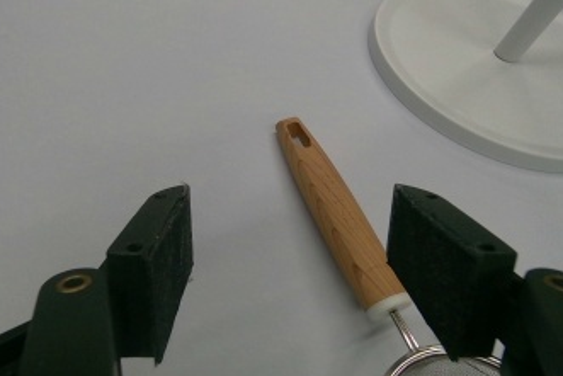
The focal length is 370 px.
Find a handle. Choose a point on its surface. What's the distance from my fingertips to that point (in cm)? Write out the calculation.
Where the fingertips would meet: at (283, 215), depth ≈ 11.4 cm
Handle: at (334, 211), depth ≈ 16.9 cm
Ahead = object depth − fingertip depth = 16.9 − 11.4 = 5.5 cm
Right of the fingertips ≈ 2.8 cm
Down from the fingertips ≈ 0.2 cm
Straight-line distance = √(ahead² + right² + down²) = √(5.5² + 2.8² + 0.2²) = 6.2 cm
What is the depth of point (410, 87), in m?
0.246
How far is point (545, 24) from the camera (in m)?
0.256
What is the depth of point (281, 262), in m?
0.177
